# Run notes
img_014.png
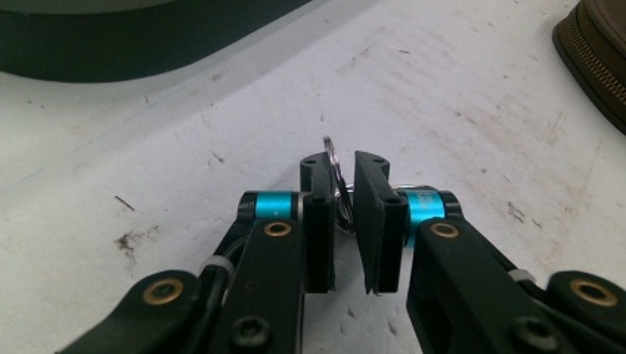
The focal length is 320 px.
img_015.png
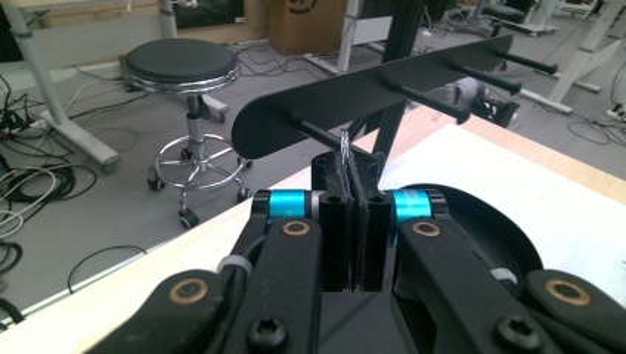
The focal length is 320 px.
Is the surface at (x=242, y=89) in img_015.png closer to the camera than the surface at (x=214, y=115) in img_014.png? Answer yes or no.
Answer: No
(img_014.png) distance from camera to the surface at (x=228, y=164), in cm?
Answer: 12.0cm
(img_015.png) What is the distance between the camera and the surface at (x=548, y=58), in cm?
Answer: 305.7cm
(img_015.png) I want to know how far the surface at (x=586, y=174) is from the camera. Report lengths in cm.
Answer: 48.2cm
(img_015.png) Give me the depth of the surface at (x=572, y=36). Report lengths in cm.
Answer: 382.3cm
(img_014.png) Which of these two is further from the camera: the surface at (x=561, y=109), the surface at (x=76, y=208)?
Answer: The surface at (x=561, y=109)
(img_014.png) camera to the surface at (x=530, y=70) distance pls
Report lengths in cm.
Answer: 18.1cm
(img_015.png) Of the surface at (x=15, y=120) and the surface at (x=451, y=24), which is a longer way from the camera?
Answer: The surface at (x=451, y=24)
